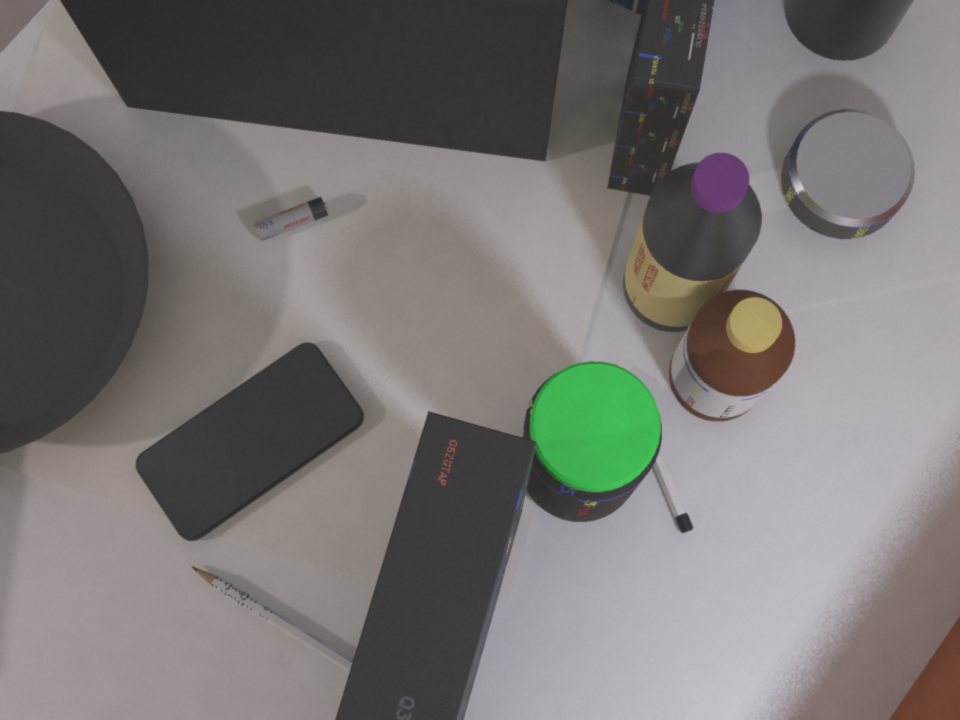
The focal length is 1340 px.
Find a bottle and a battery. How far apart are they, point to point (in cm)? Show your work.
Bottle: at (731, 355), depth ≈ 78.9 cm
Battery: at (291, 218), depth ≈ 91.5 cm
Gap across the image ≈ 29.3 cm
Depth gap = 91.5 - 78.9 = 12.6 cm
Distance = √(gap across the image² + depth gap²) = √(29.3² + 12.6²) = 31.9 cm
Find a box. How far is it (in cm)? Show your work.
Pixel: (659, 91)
Edge pixels: (625, 88), (695, 100)
Size in the image = √((695 - 625)² + (100 - 88)²) = 71 px
Real size ≈ 4.1 cm
Depth = focal length · real size / size in the image = 1340 · 4.1 / 71 = 77.4 cm
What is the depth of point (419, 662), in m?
0.587
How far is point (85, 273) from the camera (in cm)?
91.7
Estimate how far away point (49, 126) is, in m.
0.899
